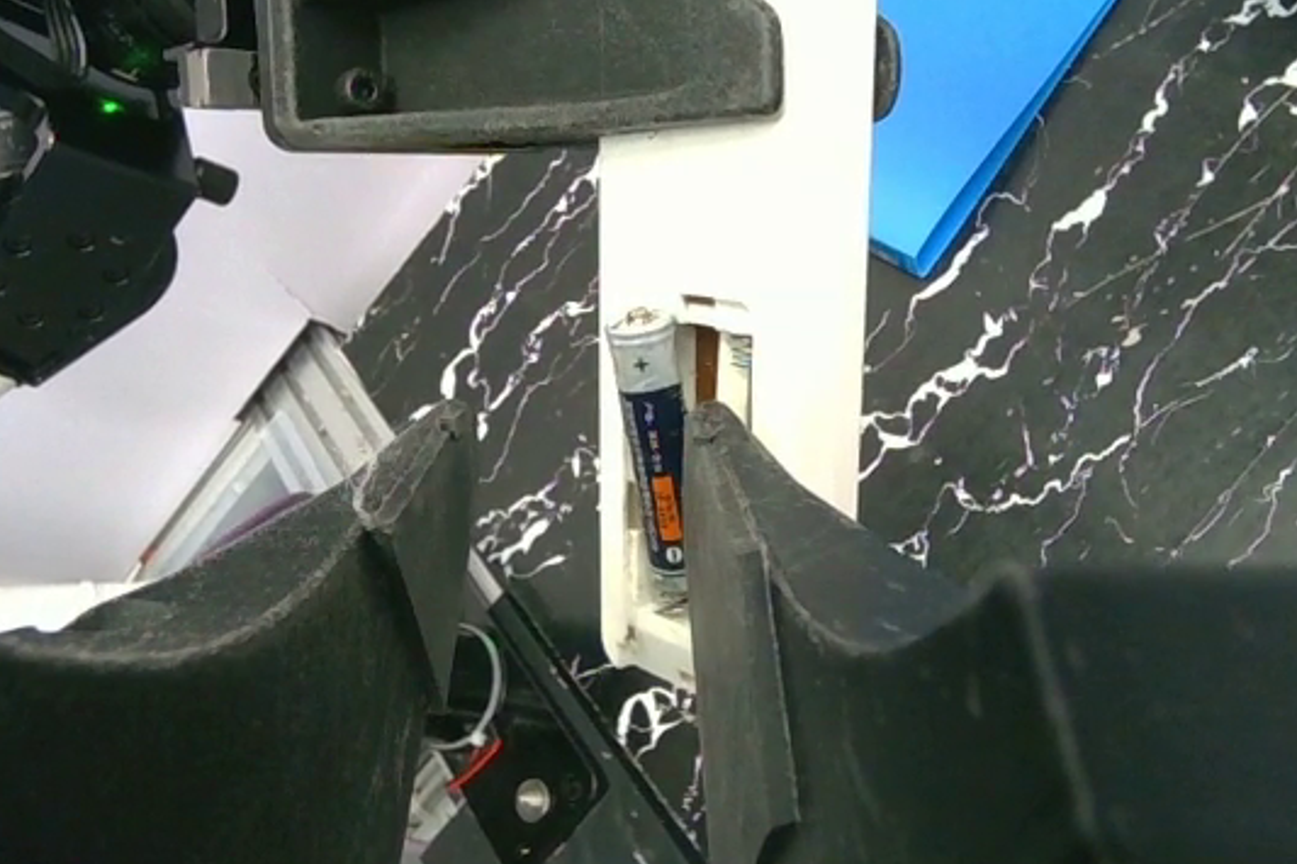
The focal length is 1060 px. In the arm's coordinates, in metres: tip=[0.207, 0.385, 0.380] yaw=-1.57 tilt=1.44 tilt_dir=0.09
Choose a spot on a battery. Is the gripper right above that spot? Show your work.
Battery: pixel (643, 334)
Where the gripper would land: (612, 450)
Error right in the picture: about 0.014 m
Error up in the picture: about 0.009 m
Picture right, in the arm's axes = (cos(yaw), sin(yaw)) = (cos(-1.57), sin(-1.57)) = (0.001, -1.000)
Picture up, in the arm's axes = (-sin(yaw), cos(yaw)) = (1.000, 0.001)
Move = error right * picture right + error up * picture up = 0.014 * (0.001, -1.000) + 0.009 * (1.000, 0.001) = (0.009, -0.014) m
Goal = tip + move = (0.207, 0.385) + (0.009, -0.014) = (0.216, 0.371) m
Length of the move = sqrt(0.009^2 + (-0.014)^2) = 0.017 m
Lined up (within 0.02 m)? 0.017 < 0.02, so yes
